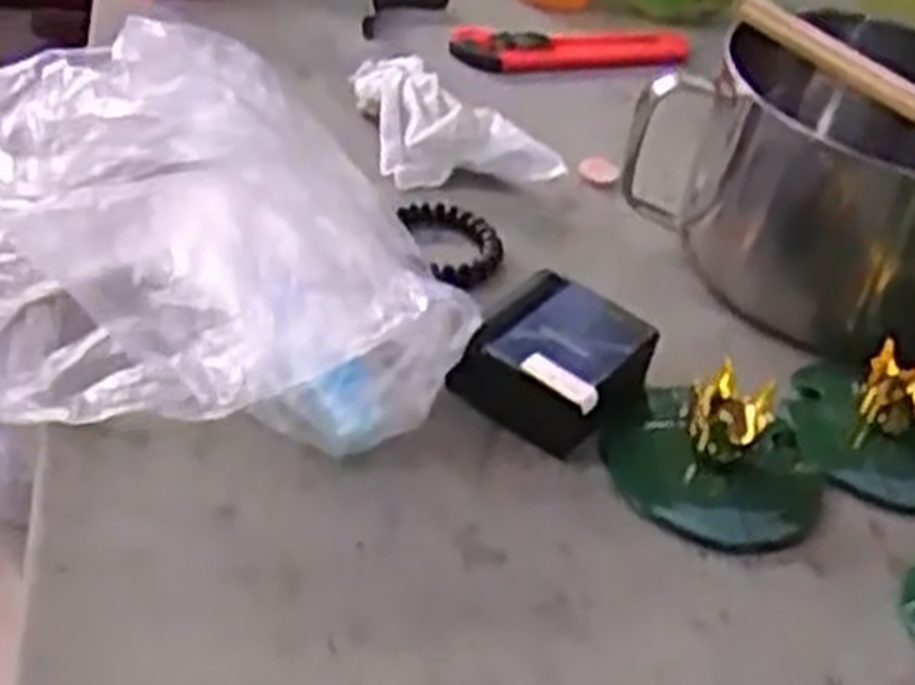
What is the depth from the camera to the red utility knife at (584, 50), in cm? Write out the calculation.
Opposite edges: (448, 50), (689, 53)
True size parallel to the image plane ≈ 12.6 cm
Size in pixels = √((689 − 448)² + (53 − 50)²) = 241 px
Focal length ≈ 1380 px
Depth = focal length × true size ÷ size in pixels = 1380 × 12.6 ÷ 241 = 72.1 cm
